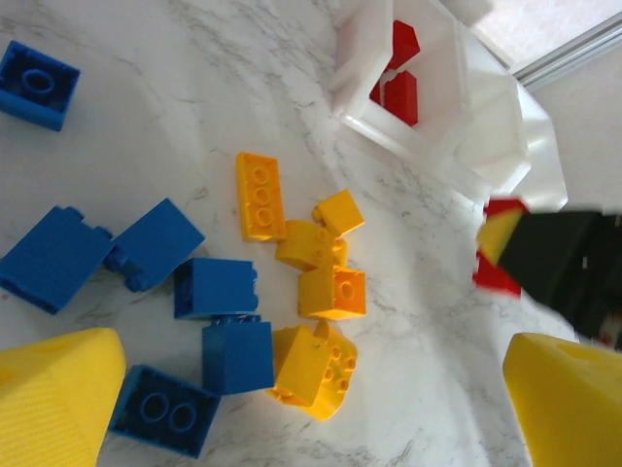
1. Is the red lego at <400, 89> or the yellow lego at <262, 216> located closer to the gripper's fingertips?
The yellow lego
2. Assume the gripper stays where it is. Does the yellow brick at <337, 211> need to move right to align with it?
Nope
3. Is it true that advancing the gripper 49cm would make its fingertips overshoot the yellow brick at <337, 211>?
Yep
